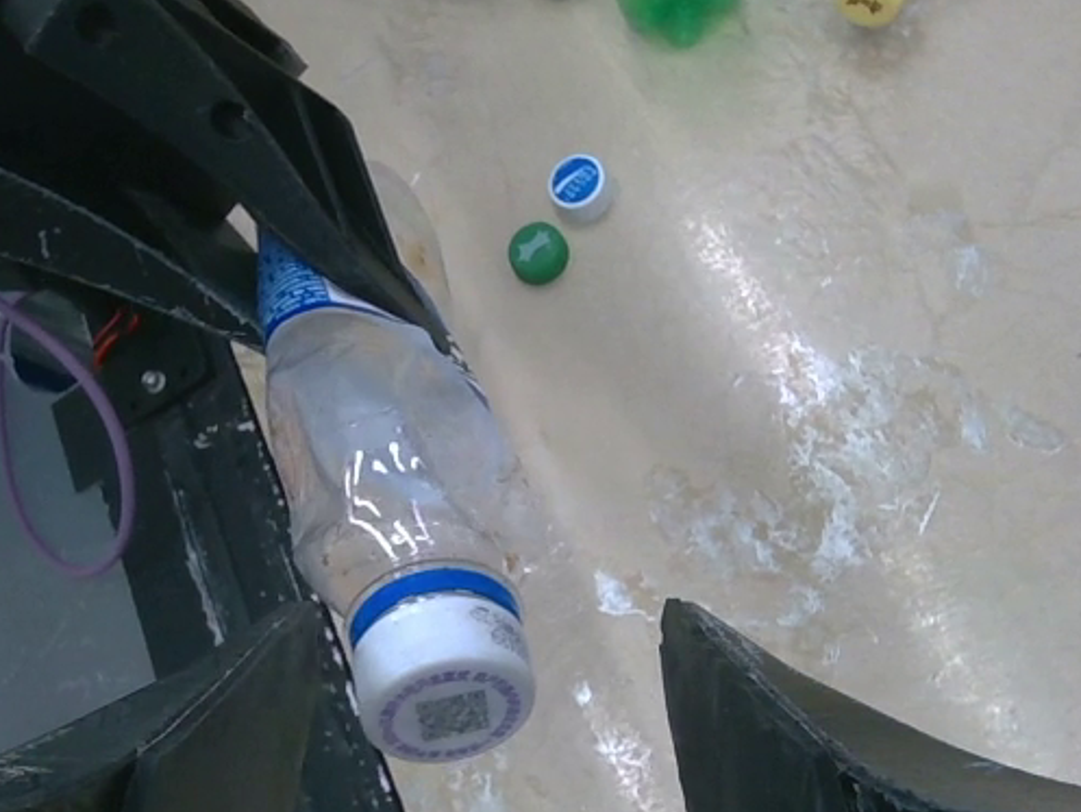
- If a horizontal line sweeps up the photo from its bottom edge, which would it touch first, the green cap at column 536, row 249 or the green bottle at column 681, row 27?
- the green cap
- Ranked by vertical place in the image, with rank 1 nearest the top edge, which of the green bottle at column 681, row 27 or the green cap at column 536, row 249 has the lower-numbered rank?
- the green bottle
